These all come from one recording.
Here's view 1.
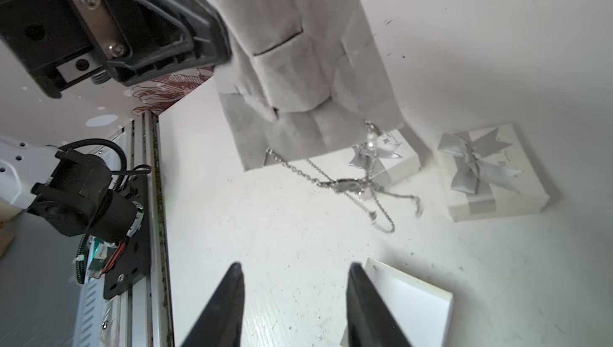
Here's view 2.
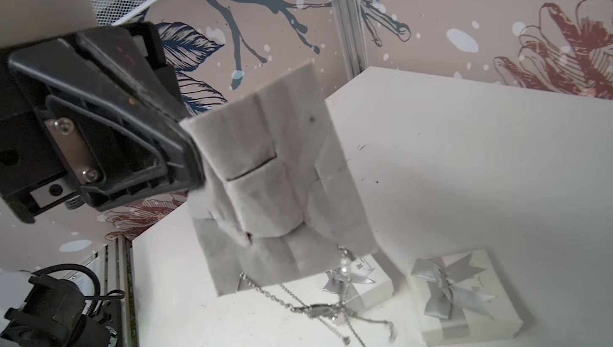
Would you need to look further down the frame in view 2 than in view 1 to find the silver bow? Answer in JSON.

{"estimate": "yes"}

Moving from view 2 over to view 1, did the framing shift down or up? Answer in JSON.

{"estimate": "down"}

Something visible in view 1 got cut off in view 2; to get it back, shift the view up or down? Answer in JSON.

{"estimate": "down"}

